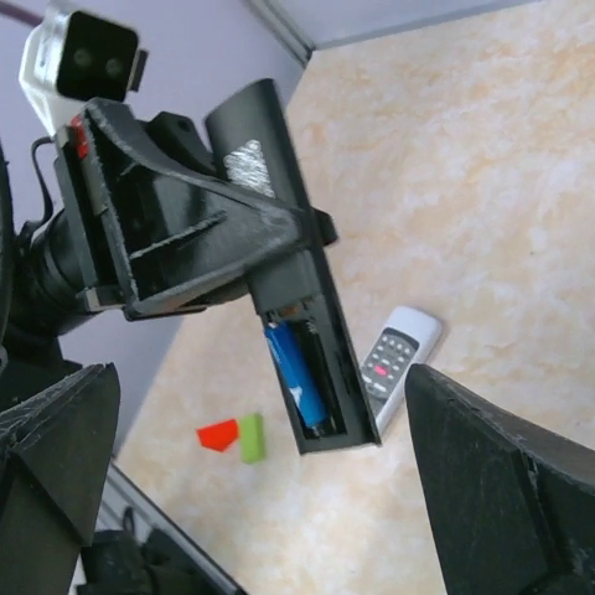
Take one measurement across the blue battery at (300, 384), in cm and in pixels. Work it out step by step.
Real size ≈ 4.2 cm
Endpoints: (275, 325), (317, 424)
Size in the image = sqrt((317 - 275)^2 + (424 - 325)^2) = 108 px
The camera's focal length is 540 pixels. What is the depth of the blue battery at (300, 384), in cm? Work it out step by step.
Depth = focal length * real size / size in the image = 540 * 4.2 / 108 = 21.0 cm
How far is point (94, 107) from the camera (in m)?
0.23
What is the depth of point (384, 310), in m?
0.56
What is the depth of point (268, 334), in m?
0.21
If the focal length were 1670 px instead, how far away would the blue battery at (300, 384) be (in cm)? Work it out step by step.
Depth = focal length * real size / size in the image = 1670 * 4.2 / 108 = 64.9 cm
